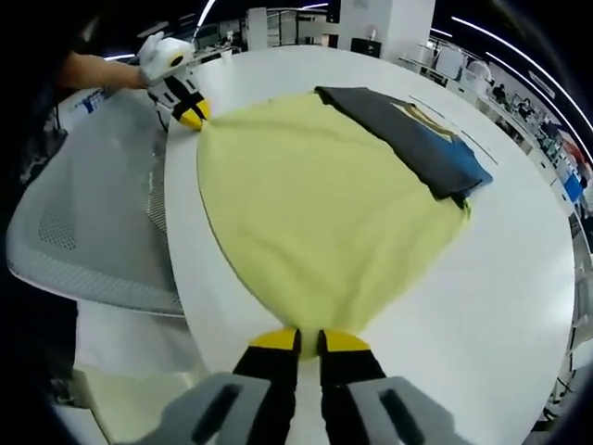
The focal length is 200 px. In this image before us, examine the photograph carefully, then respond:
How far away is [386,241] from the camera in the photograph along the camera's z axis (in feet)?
0.484

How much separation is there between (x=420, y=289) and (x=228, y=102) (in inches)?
16.62

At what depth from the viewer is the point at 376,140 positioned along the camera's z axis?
8.58 inches

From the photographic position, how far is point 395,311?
122 millimetres

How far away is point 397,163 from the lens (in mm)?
197

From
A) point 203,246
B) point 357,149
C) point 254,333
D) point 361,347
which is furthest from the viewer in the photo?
point 357,149

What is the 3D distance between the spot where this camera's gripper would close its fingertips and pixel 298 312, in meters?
0.018

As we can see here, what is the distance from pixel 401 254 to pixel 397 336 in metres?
0.063

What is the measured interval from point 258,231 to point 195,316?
8.4cm

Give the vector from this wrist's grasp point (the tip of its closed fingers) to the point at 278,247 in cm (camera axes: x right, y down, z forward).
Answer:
(-3.2, -4.8, 1.7)

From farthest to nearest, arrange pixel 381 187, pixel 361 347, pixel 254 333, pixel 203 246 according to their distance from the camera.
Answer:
pixel 381 187, pixel 203 246, pixel 254 333, pixel 361 347

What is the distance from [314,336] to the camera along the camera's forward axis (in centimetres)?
11.2

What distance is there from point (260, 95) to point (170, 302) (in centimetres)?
37.4

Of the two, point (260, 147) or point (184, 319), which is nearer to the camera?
point (184, 319)

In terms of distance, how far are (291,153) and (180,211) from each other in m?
0.132

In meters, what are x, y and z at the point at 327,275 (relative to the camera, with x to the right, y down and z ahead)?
(0.015, 0.026, 0.134)

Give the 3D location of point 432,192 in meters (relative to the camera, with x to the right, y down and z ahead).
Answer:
(0.139, -0.050, 0.178)

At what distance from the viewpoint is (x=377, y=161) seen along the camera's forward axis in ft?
0.644

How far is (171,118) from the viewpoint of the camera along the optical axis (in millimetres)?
291

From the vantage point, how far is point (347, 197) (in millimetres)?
169

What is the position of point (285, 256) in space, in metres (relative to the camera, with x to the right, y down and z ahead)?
(-0.014, 0.013, 0.142)

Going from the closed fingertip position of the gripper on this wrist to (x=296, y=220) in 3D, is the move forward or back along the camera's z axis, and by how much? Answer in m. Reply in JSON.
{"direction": "forward", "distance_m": 0.030}

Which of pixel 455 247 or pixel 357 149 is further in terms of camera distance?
pixel 357 149

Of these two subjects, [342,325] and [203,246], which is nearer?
[342,325]

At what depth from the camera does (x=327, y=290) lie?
0.423ft

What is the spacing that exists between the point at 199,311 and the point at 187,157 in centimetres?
19.8

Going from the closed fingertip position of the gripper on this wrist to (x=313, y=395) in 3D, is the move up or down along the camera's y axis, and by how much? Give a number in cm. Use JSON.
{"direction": "down", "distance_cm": 4.6}
